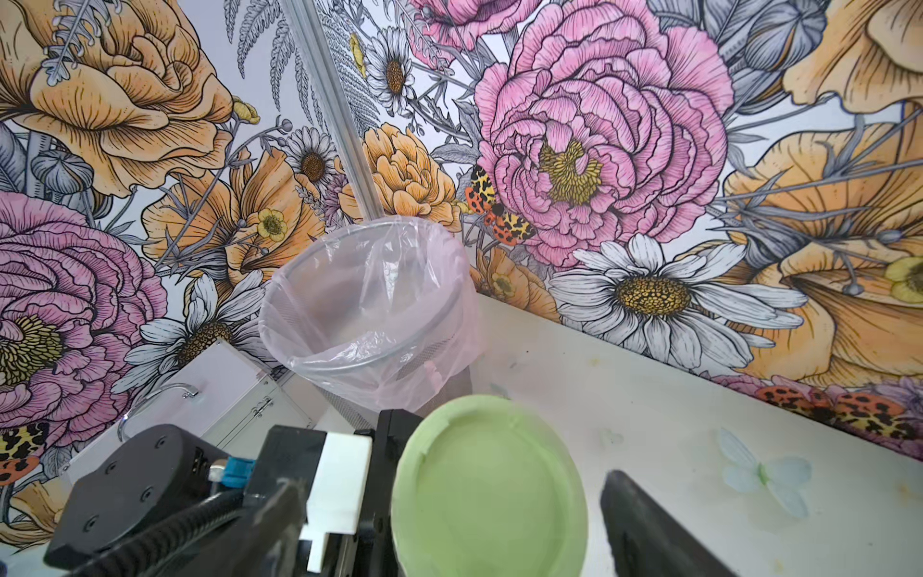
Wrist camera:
Question: teleop check: sideways distance from claw to the green lid (centimetres)?
Answer: 1.4 right

Question: How far to go forward till I'm level with the green lid (centimetres)? Leave out the unit.
Answer: 2.2

Question: End effector frame, image vertical: up or down toward the green lid?
Answer: down

